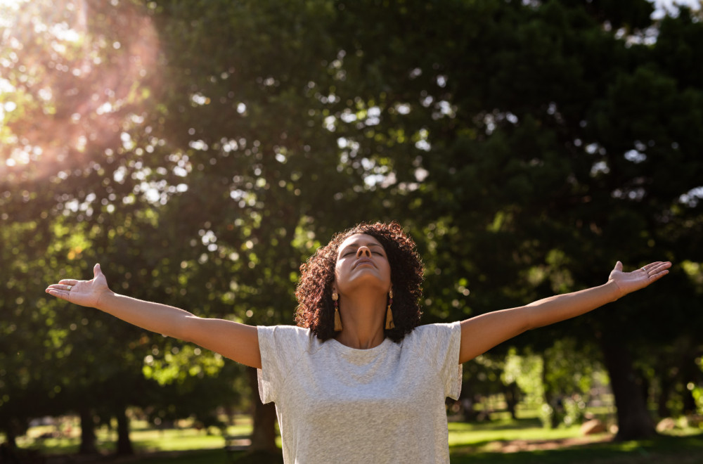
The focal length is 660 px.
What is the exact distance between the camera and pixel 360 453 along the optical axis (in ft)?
8.53

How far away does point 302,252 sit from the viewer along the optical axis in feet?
46.8

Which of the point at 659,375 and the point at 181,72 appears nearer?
the point at 181,72

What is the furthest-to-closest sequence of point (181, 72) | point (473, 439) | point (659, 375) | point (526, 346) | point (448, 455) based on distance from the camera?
point (659, 375) > point (473, 439) > point (526, 346) > point (181, 72) > point (448, 455)

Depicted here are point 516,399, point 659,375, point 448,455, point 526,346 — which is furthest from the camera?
point 516,399

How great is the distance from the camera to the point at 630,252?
1691 cm

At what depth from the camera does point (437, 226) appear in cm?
1609

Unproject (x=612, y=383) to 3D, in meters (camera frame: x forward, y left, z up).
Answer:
(21.08, -8.39, -4.87)

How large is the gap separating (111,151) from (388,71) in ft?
23.1

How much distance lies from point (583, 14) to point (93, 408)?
25.5 meters

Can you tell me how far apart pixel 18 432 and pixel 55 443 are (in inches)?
1091

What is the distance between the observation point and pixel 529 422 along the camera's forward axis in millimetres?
45250

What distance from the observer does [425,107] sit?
680 inches

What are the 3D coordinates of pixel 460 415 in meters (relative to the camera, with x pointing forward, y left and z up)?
(53.72, -8.90, -15.06)

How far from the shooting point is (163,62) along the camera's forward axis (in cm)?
1459

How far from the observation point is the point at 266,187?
14.6 meters

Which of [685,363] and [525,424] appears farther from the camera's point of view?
[525,424]

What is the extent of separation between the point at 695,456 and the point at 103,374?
13852 millimetres

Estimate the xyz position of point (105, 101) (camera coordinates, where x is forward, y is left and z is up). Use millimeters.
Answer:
(15328, 5758, 3048)

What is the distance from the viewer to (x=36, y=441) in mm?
34969

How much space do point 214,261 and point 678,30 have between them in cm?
1313

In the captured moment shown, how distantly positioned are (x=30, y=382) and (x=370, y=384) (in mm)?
25248

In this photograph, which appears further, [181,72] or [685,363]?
[685,363]
